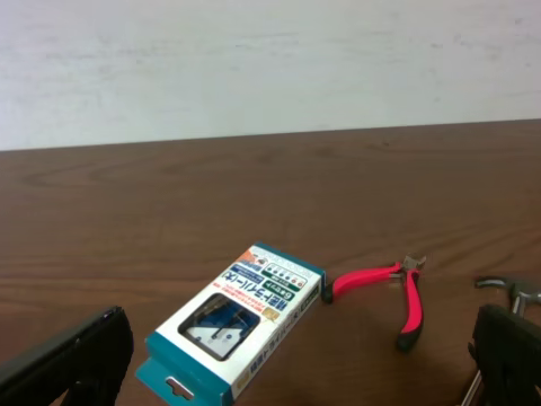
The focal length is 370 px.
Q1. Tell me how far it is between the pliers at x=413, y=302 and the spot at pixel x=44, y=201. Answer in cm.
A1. about 45.3 cm

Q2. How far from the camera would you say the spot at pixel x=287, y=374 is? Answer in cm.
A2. about 26.1 cm

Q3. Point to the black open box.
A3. I don't see a black open box.

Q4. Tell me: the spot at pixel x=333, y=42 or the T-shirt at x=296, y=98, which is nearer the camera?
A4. This photo doesn't show any T-shirt.

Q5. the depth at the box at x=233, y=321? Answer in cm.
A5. about 28.1 cm

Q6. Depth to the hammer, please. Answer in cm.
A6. about 29.0 cm

